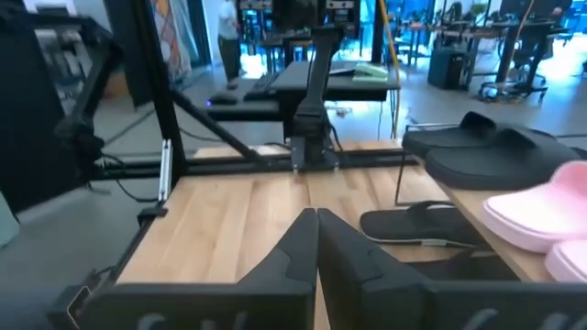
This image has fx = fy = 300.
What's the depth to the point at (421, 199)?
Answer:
It's roughly 64.7 centimeters from the lens.
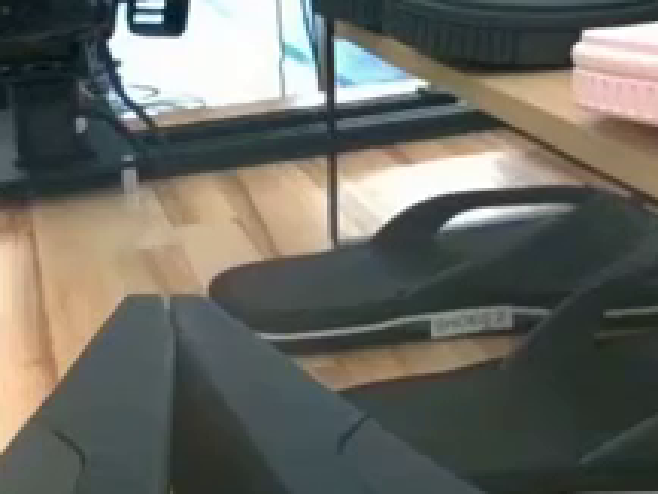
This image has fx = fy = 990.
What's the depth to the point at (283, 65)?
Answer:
It's roughly 101.4 centimeters from the lens.
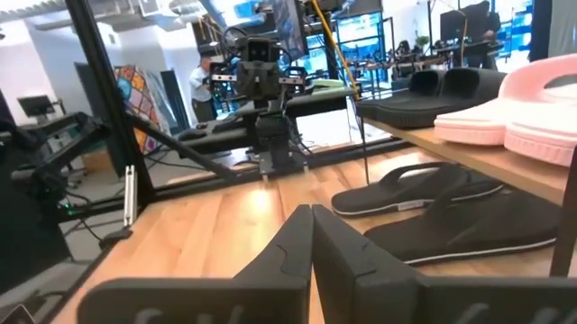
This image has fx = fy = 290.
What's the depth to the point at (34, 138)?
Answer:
It's roughly 72.2 centimeters from the lens.
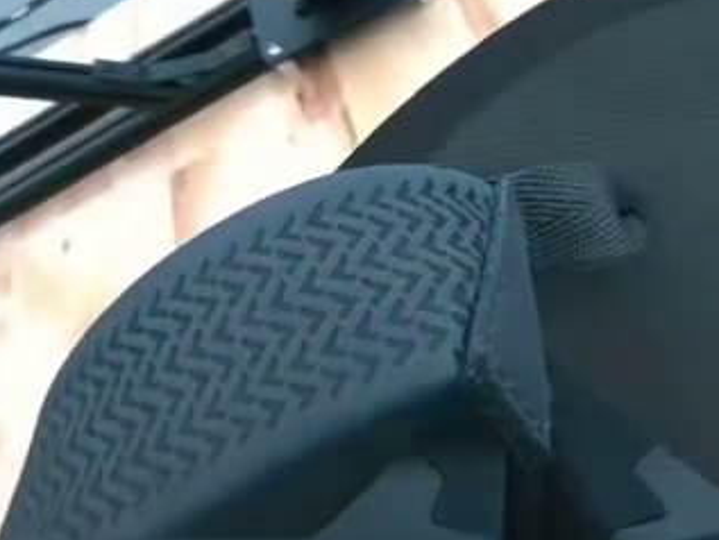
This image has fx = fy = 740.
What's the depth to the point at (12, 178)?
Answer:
It's roughly 59.3 centimeters from the lens.
